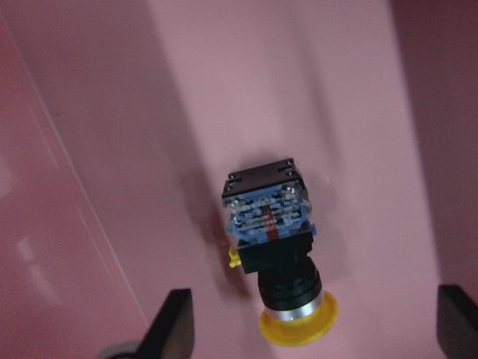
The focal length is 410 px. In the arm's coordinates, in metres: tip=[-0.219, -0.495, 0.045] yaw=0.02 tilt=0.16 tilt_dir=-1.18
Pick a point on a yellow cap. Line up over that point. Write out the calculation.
Yellow cap: at (300, 332)
Where the gripper would land: (306, 269)
Gap right in the image ~ -0.004 m
Gap up in the image ~ -0.029 m
Image right, in the arm's axes = (cos(yaw), sin(yaw)) = (cos(0.02), sin(0.02)) = (1.000, 0.020)
Image up, in the arm's axes = (-sin(yaw), cos(yaw)) = (-0.020, 1.000)
Move = gap right * image right + gap up * image up = -0.004 * (1.000, 0.020) + (-0.029) * (-0.020, 1.000) = (-0.003, -0.029) m
Target = tip + move = (-0.219, -0.495) + (-0.003, -0.029) = (-0.222, -0.524) m
Length of the move = sqrt((-0.003)**2 + (-0.029)**2) = 0.029 m
Lined up before moving (within 0.02 m)? 0.029 >= 0.02, so no
